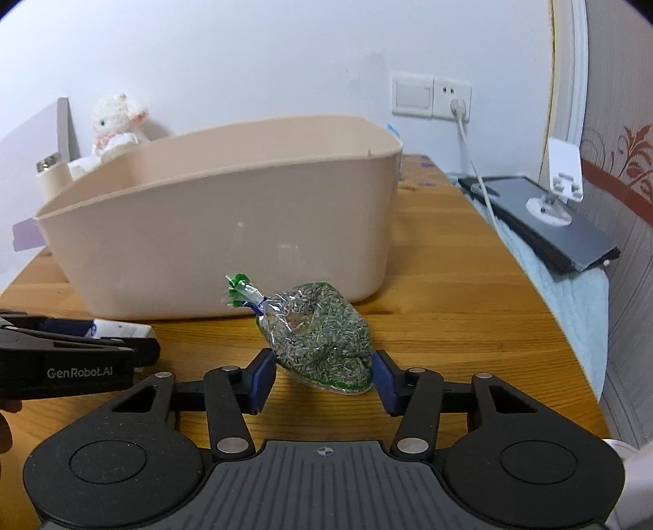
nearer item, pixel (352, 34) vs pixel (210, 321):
Pixel (210, 321).
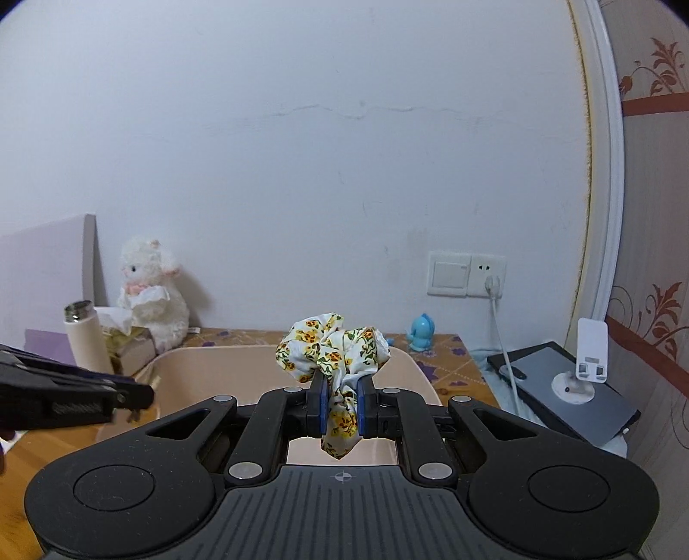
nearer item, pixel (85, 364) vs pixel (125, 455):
Pixel (125, 455).
